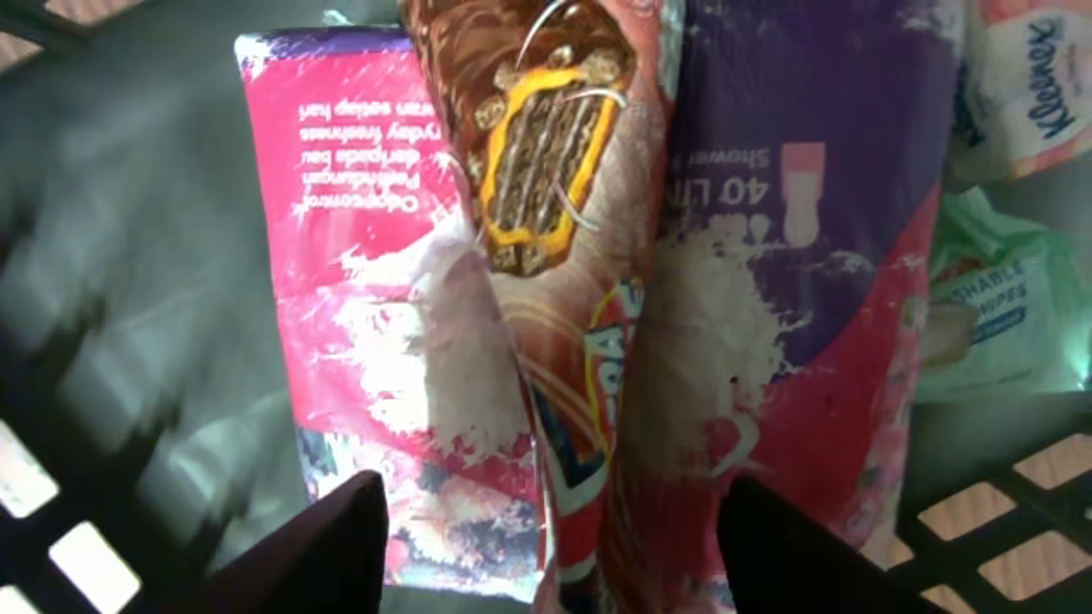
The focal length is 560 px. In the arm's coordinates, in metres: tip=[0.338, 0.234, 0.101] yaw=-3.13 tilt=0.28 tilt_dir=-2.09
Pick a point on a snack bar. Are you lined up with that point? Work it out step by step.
Snack bar: at (555, 203)
Going straight down, the gripper lands at: (546, 504)
Offset right in the picture ~ 0.001 m
Offset up in the picture ~ 0.051 m
Picture right, in the arm's axes = (cos(yaw), sin(yaw)) = (cos(-3.13), sin(-3.13)) = (-1.000, -0.012)
Picture up, in the arm's axes = (-sin(yaw), cos(yaw)) = (0.012, -1.000)
Move = offset right * picture right + offset up * picture up = 0.001 * (-1.000, -0.012) + 0.051 * (0.012, -1.000) = (0.000, -0.051) m
New position = tip + move = (0.338, 0.234) + (0.000, -0.051) = (0.338, 0.183) m
Length of the move = sqrt(0.000**2 + (-0.051)**2) = 0.051 m
Lined up (within 0.02 m)? 0.051 >= 0.02, so no
